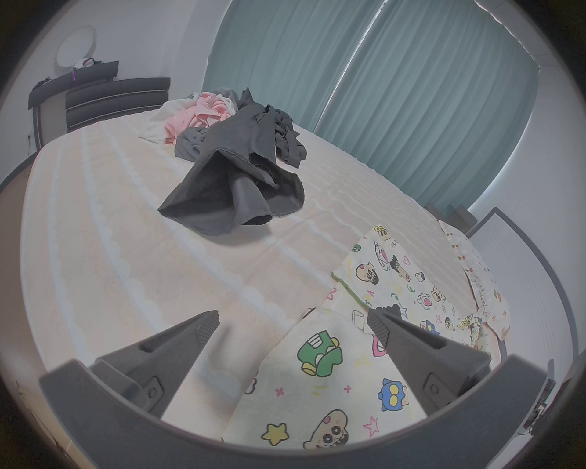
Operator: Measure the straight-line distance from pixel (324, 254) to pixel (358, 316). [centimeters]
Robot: 9.7 centimeters.
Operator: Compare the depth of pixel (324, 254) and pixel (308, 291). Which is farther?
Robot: Pixel (324, 254).
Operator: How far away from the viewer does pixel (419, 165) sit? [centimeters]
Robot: 107.0 centimeters.
